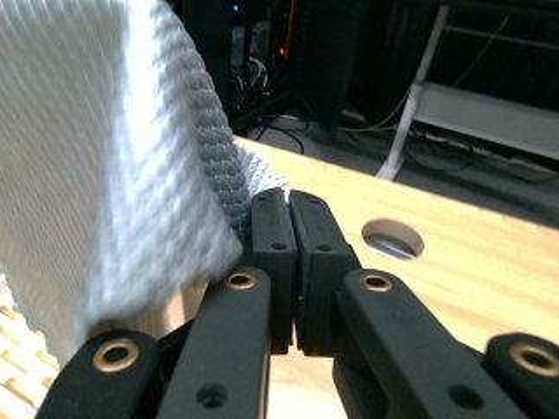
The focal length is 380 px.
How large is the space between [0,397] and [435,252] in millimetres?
296

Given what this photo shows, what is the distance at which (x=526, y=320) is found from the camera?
0.26 meters

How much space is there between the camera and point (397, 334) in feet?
0.19

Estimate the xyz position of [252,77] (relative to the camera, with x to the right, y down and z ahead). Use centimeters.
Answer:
(-12.6, -60.3, 172.9)

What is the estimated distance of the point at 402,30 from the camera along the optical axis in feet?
5.49

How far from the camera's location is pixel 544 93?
156.7 cm

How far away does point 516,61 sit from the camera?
153.8cm

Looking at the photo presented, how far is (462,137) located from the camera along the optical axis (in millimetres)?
1811

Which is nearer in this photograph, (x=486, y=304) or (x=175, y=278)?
(x=175, y=278)

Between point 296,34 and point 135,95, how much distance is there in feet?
6.44

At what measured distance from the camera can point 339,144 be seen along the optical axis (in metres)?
1.79

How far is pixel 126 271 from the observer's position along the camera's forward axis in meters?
0.06

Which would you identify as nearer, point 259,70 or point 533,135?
point 533,135

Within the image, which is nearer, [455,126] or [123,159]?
[123,159]

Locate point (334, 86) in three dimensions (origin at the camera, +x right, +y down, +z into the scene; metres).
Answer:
(0.211, -0.478, 1.489)

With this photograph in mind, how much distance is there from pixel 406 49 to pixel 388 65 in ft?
0.32
